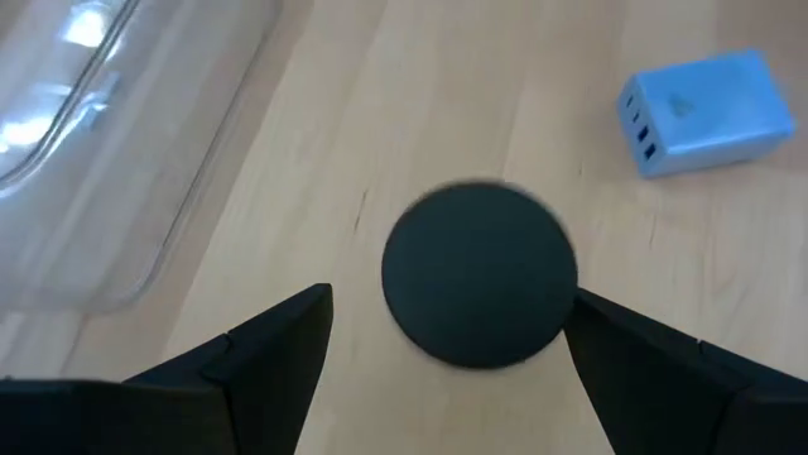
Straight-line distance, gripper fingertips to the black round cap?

20 millimeters.

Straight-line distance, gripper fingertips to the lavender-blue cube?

158 millimeters.

